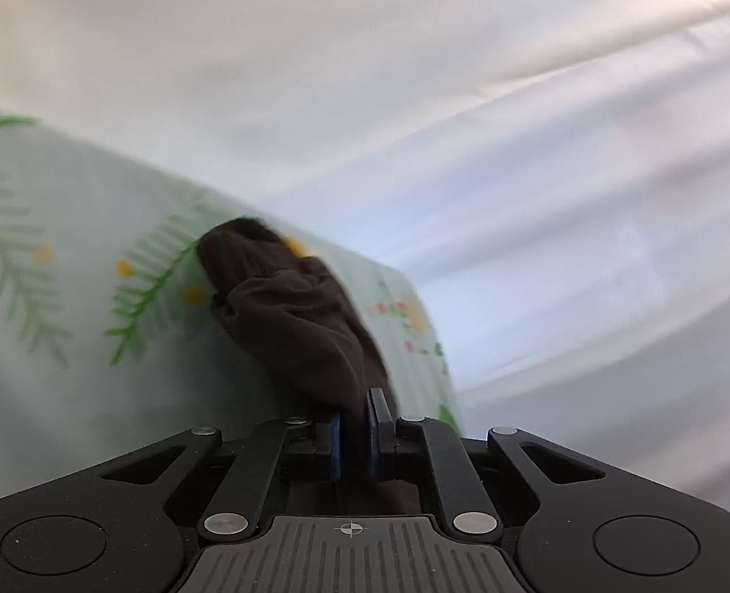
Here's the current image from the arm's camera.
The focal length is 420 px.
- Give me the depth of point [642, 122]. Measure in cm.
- 40.8 cm.
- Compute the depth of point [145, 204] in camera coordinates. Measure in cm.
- 20.4 cm.
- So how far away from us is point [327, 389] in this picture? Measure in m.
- 0.129 m.
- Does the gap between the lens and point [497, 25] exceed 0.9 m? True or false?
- False.
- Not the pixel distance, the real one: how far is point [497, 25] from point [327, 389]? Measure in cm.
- 43.0 cm.
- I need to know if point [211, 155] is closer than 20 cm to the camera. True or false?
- False.
